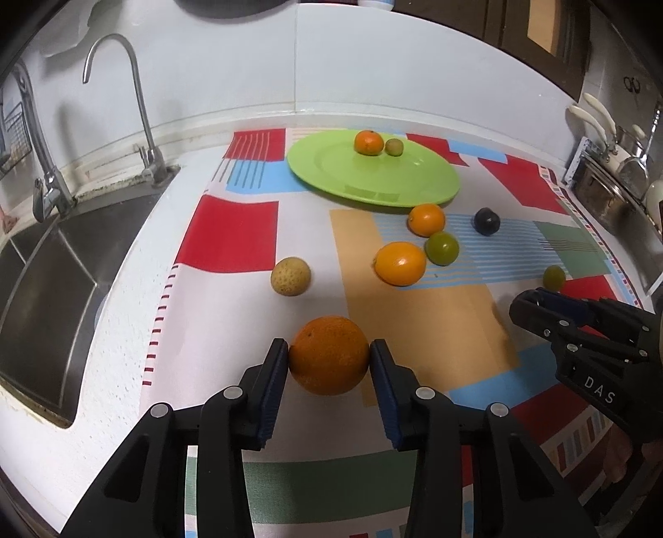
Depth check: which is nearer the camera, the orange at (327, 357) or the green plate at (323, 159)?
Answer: orange
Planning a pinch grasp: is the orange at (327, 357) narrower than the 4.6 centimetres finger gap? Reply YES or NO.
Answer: YES.
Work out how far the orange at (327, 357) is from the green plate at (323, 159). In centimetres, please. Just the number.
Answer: 27.2
